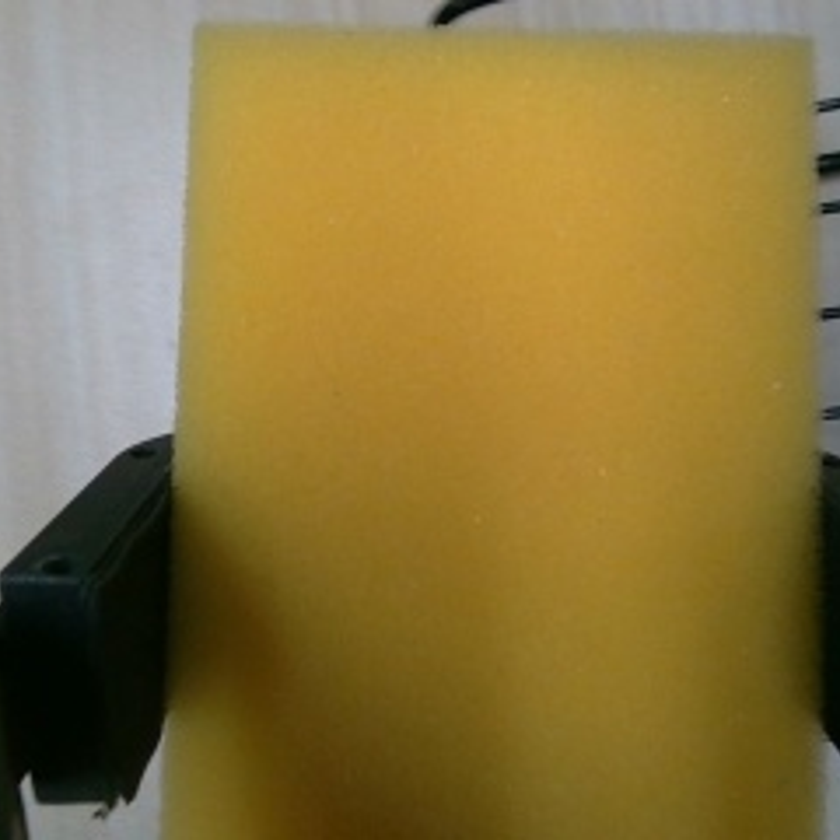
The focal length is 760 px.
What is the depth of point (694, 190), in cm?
7.0
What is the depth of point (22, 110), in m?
0.191
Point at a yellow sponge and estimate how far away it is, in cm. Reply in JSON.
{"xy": [495, 481], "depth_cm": 6.8}
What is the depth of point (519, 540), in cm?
6.8
